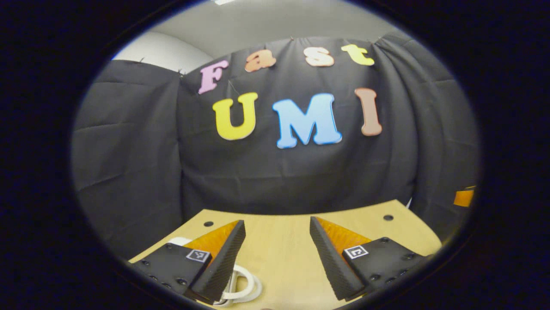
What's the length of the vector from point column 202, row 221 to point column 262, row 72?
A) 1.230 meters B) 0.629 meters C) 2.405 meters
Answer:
A) 1.230 meters
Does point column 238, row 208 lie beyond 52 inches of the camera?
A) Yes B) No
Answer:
B) No
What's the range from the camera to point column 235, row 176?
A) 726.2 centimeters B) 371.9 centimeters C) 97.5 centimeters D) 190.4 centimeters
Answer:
C) 97.5 centimeters
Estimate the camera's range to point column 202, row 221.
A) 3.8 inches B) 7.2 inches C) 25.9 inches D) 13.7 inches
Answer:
C) 25.9 inches
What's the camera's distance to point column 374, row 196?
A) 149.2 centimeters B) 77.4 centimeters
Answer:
B) 77.4 centimeters
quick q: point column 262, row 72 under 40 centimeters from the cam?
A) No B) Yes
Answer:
A) No
